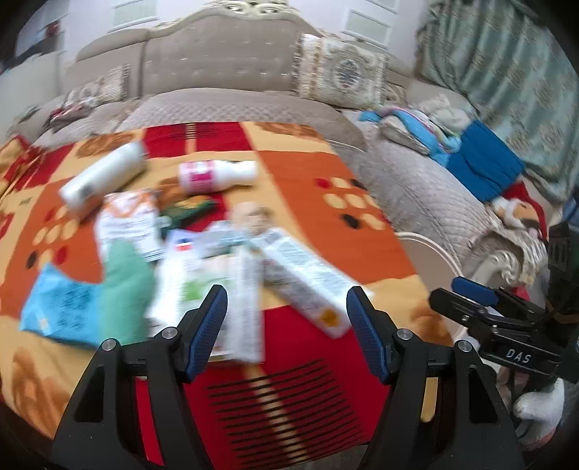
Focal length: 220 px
[request] the depth at pixel (273,112)?
[reply] about 99.4 centimetres
[request] How far off is pixel (345,413) from whoever took this picture?
[reply] about 15.2 centimetres
[request] Is pixel (279,93) or pixel (325,278) the nearer one?
[reply] pixel (325,278)
[request] how far is it pixel (202,282) to pixel (338,106)
[reply] about 160.8 centimetres
[request] Compare pixel (284,48) with pixel (338,106): which one is closer to the camera?
[reply] pixel (284,48)
